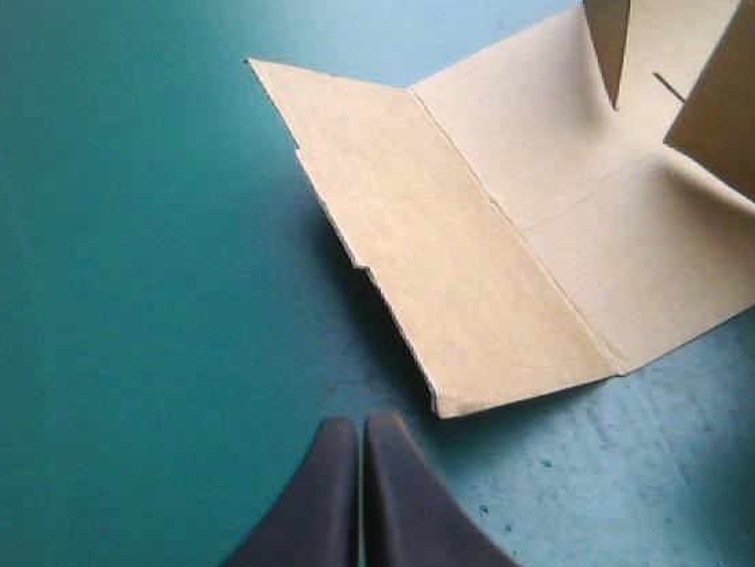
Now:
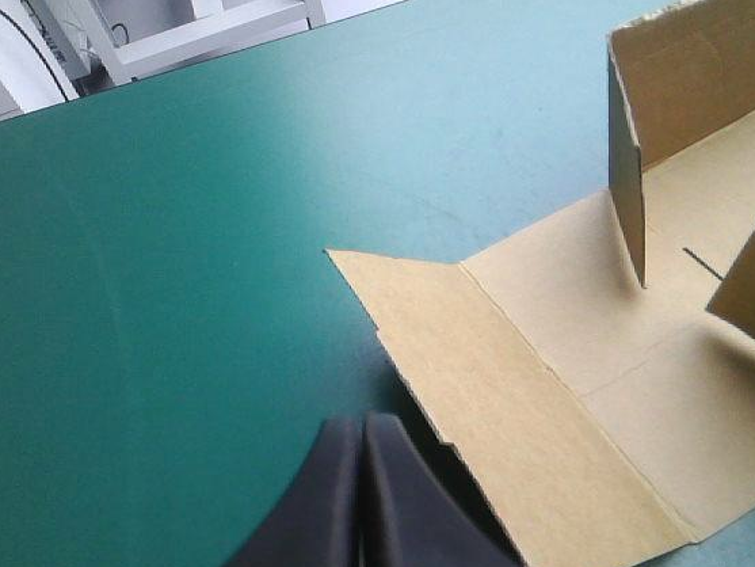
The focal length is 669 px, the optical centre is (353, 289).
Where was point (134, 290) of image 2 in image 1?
[54, 232]
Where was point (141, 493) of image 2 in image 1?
[67, 498]
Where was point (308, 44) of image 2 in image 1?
out of view
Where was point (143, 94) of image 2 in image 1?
out of view
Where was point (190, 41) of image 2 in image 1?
out of view
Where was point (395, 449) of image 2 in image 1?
on the gripper
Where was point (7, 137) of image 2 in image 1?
out of view
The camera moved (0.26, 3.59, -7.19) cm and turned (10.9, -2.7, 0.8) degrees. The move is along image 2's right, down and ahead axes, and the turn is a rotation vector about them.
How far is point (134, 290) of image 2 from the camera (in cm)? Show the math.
In image 1: (54, 232)
Lens distortion: small
With the camera's turn undone = (54, 232) rotated by (-10.9, 2.7, -0.8) degrees = (91, 363)
Disparity in y = 363 - 290 = 73 px
Pixels from centre = 363 - 289 = 74 px
Depth = (focal length * move down - pixels from centre * move ahead) / disparity = (669 * 3.59 - 74 * (-7.19)) / 73 = (2401.71 - (-532.06)) / 73 = 2933.77 / 73 = 40.2 cm
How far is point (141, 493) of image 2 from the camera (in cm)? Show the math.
In image 1: (67, 498)
Lens distortion: small
With the camera's turn undone = (67, 498) rotated by (-10.9, 2.7, -0.8) degrees = (86, 647)
Disparity in y = 647 - 493 = 154 px
Pixels from centre = 647 - 289 = 358 px
Depth = (focal length * move down - pixels from centre * move ahead) / disparity = (669 * 3.59 - 358 * (-7.19)) / 154 = (2401.71 - (-2574.02)) / 154 = 4975.73 / 154 = 32.3 cm
